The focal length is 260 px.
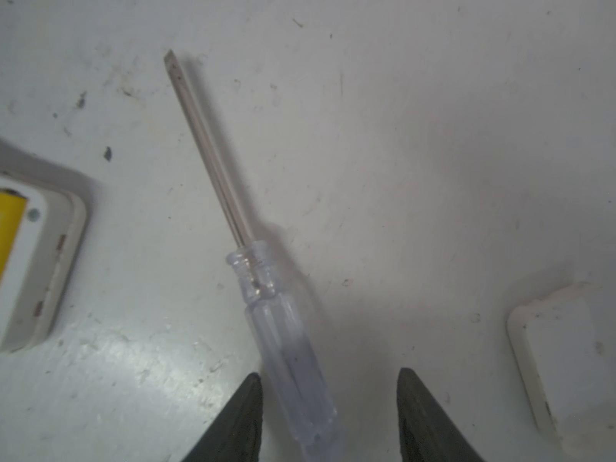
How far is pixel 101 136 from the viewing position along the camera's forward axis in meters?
0.099

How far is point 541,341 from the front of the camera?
9.1cm

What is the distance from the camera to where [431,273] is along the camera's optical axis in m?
0.097

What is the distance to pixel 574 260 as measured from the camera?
0.319ft

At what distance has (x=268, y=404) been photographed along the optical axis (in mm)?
91

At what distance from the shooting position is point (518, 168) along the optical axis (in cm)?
10.2

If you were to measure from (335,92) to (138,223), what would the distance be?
0.087 m

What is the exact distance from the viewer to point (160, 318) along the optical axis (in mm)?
93

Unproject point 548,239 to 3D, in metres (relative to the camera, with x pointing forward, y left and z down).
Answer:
(0.098, -0.097, 0.003)

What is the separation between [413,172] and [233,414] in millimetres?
98

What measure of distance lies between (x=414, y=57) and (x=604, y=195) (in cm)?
9.5

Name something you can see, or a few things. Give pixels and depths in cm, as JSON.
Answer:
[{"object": "loaded remote", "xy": [61, 248], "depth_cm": 9.0}]

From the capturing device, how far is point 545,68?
0.107 metres

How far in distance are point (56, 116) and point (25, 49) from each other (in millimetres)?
25

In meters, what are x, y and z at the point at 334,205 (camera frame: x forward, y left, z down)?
(0.099, -0.011, -0.009)
